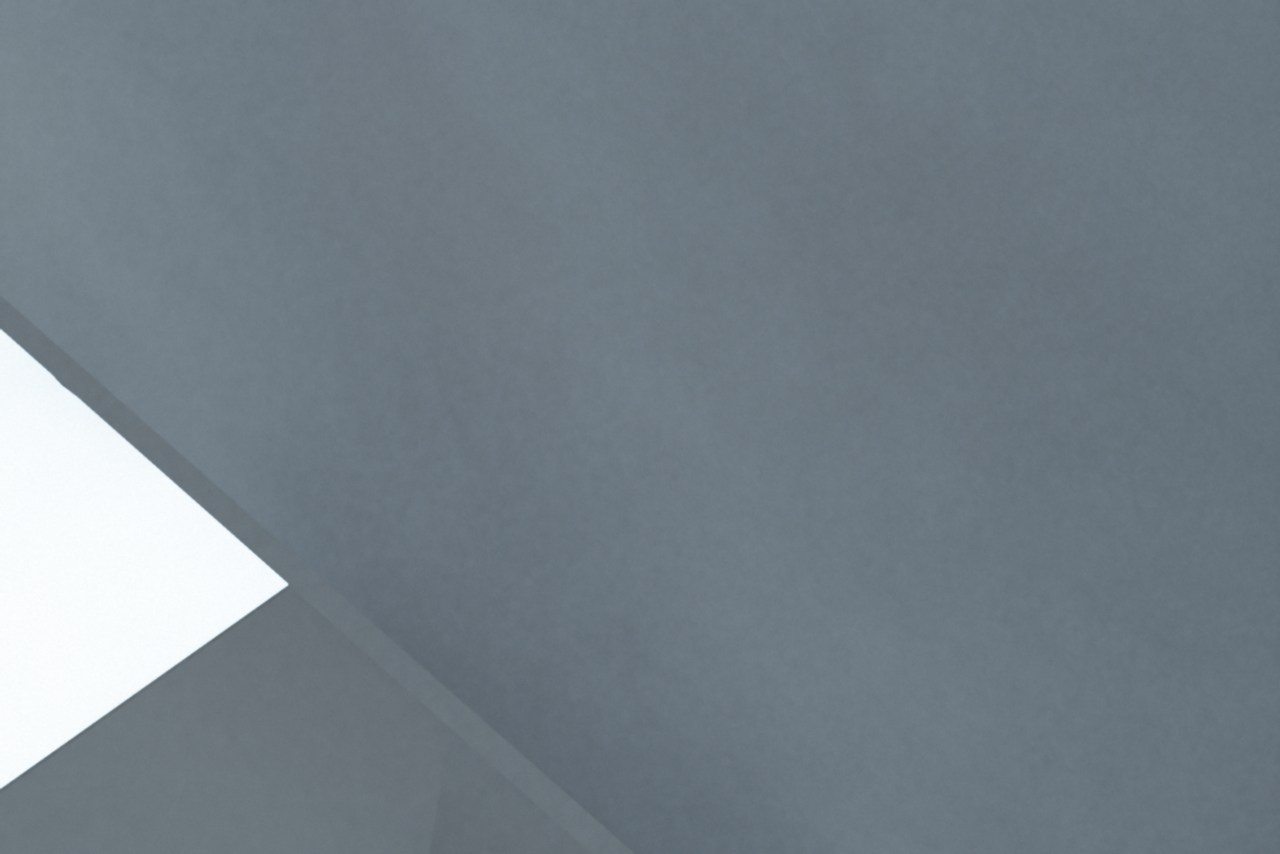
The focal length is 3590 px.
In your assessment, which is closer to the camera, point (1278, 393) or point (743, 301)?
point (1278, 393)

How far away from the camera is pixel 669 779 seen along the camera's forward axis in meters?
0.617

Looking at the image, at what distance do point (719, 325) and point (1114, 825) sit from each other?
0.095m

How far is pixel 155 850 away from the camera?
741 millimetres

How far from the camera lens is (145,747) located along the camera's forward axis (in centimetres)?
75.7

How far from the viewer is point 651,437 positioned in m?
0.567

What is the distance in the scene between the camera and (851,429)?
1.736 feet

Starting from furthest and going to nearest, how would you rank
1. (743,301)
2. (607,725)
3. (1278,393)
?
(607,725) → (743,301) → (1278,393)

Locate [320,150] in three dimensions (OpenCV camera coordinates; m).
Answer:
(-0.053, -0.046, 0.593)

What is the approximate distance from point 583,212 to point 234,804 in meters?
0.243

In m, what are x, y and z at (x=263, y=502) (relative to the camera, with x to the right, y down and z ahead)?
(-0.070, 0.014, 0.669)

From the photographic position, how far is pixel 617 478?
0.580 meters

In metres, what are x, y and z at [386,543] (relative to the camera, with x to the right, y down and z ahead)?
(-0.045, 0.021, 0.644)

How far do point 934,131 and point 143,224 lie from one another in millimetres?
210

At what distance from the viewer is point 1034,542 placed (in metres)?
0.512

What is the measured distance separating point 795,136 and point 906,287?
26mm

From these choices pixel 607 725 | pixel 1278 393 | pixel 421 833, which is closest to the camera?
pixel 1278 393

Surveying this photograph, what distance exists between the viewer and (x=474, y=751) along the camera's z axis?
0.682m

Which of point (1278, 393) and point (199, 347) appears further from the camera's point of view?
point (199, 347)

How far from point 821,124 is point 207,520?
0.341 metres

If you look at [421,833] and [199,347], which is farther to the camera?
[421,833]

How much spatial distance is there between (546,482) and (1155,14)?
0.601ft

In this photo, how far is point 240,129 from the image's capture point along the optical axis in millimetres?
607
